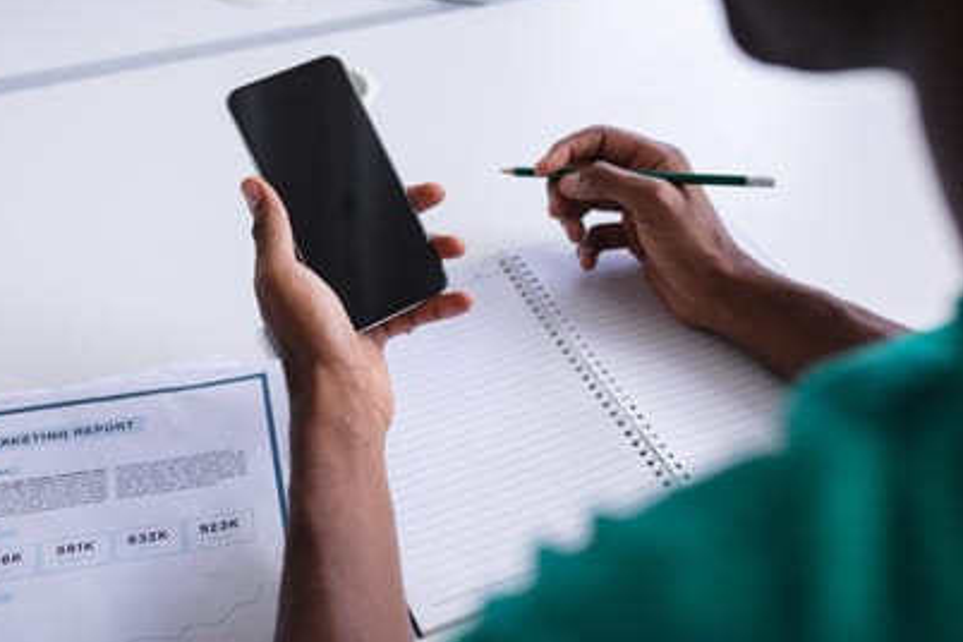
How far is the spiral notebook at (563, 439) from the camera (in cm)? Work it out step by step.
Edge pixels: (407, 601), (780, 384)
True size: about 30.5 cm
Size in pixels = sqrt((780 - 407)^2 + (601 - 384)^2) = 432 px
Focal length: about 1130 px
Depth = focal length * true size / size in pixels = 1130 * 30.5 / 432 = 79.8 cm
